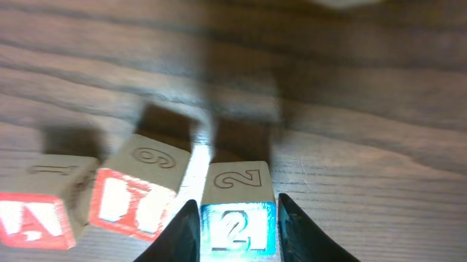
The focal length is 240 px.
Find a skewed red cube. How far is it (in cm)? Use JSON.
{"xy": [140, 175], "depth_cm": 9.0}
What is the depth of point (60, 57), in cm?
9.9
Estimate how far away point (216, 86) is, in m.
0.102
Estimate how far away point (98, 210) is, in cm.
9.1
